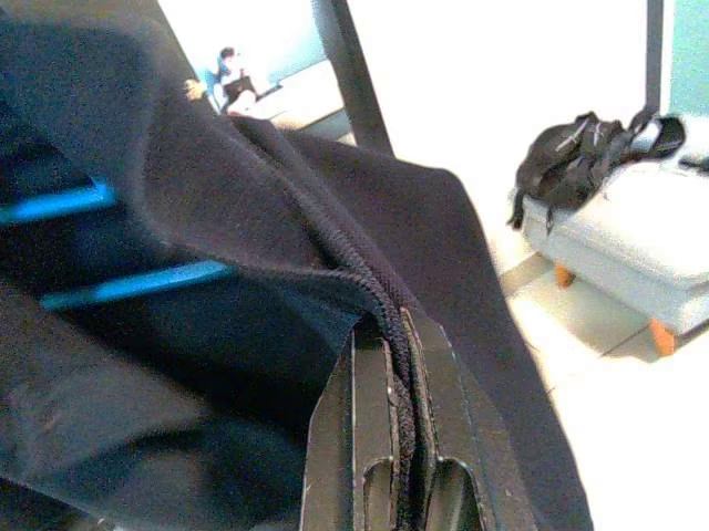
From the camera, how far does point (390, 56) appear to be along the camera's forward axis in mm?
951

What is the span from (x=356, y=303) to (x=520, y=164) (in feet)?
3.843

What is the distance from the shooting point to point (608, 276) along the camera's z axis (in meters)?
0.959

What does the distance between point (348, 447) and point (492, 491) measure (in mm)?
21

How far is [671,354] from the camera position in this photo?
0.959 m

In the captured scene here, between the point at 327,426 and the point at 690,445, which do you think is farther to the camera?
the point at 690,445

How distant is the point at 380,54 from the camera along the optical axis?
942 millimetres

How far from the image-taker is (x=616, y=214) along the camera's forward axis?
90.0 cm

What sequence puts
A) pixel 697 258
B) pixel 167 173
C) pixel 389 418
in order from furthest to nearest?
pixel 697 258, pixel 167 173, pixel 389 418

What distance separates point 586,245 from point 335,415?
3.348 ft

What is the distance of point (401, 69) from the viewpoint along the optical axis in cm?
96.7

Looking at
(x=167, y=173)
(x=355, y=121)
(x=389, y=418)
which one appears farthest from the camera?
(x=355, y=121)

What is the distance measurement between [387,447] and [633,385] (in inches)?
42.62

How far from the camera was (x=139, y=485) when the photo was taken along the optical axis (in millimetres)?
123

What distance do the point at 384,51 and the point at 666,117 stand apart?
649 mm

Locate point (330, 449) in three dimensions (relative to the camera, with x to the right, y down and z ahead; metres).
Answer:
(-0.003, 0.028, 0.067)

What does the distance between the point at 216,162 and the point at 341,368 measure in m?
0.057

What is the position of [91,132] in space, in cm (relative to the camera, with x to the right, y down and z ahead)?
(-6.1, -3.0, 10.4)

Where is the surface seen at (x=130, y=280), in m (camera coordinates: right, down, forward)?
(-0.072, 0.006, 0.144)

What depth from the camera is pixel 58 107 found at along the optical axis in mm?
106

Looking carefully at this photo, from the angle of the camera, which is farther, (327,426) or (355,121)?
(355,121)

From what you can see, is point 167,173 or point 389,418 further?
point 167,173

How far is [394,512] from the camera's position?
6.6 centimetres
